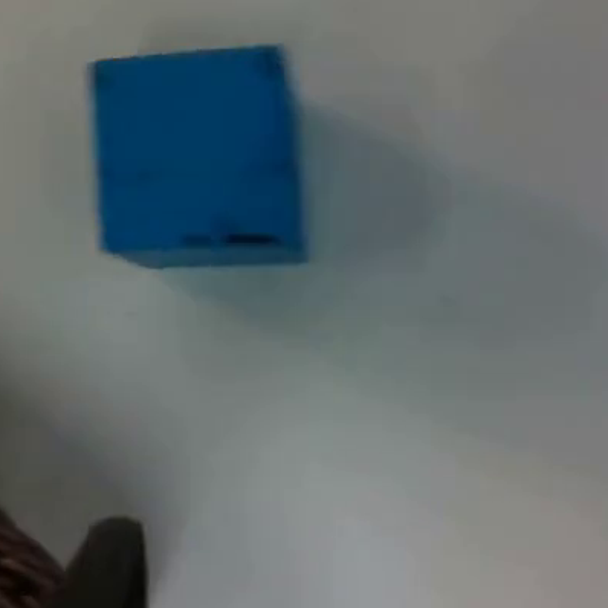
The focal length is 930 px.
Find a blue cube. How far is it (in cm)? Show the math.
Location: (197, 153)
Edges: (97, 167), (298, 153)
Size in pixels = sqrt((298 - 97)**2 + (167 - 153)**2) = 201 px
Physical size ~ 5.0 cm
Depth = focal length * physical size / size in pixels = 930 * 5.0 / 201 = 23.1 cm
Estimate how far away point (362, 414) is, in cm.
26.4
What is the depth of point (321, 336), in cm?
26.8
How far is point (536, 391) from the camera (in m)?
0.257
